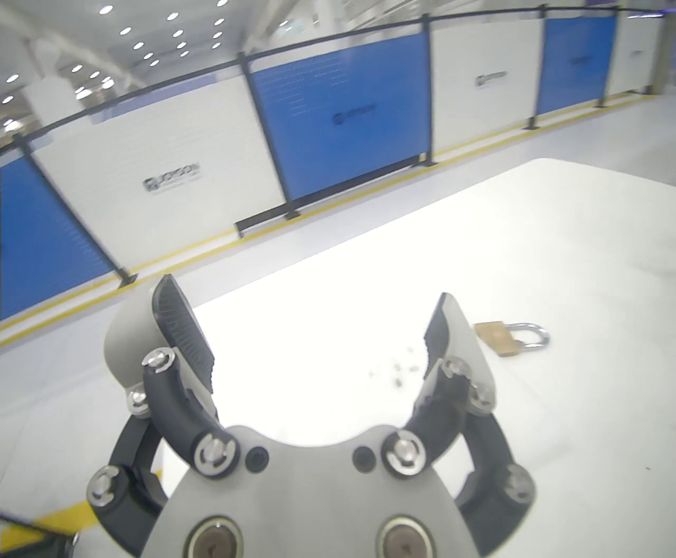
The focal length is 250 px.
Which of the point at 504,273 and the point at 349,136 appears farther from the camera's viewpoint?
the point at 349,136

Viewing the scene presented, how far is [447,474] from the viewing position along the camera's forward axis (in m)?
0.205

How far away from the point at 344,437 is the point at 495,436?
0.208 metres

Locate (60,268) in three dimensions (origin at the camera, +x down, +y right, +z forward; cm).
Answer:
(-10.4, -196.4, 179.0)

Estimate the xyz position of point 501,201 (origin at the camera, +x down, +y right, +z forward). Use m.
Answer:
(-0.172, 0.387, 0.522)

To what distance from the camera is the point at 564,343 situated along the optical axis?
10.47 inches

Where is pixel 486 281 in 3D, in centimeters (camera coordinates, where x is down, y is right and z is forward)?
(0.0, 24.4, 36.2)

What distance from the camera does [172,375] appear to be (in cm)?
7.7

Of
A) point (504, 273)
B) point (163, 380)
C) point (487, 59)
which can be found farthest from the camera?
point (487, 59)

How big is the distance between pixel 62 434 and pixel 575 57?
16.993ft

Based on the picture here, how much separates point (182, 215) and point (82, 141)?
747 millimetres

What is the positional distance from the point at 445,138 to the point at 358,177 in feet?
3.249

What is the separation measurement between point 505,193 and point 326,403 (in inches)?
22.95

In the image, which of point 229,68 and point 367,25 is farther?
point 367,25

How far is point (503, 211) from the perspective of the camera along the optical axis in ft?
1.611

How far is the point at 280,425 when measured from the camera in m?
0.270

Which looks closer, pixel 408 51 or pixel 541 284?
pixel 541 284

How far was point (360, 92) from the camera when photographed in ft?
6.262

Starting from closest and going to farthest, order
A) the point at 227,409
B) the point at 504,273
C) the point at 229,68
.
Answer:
the point at 227,409 < the point at 504,273 < the point at 229,68

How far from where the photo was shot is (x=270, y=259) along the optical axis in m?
1.800

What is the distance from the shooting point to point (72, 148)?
1.496m

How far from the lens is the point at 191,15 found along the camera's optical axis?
6.656 feet

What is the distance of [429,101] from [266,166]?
1.534m
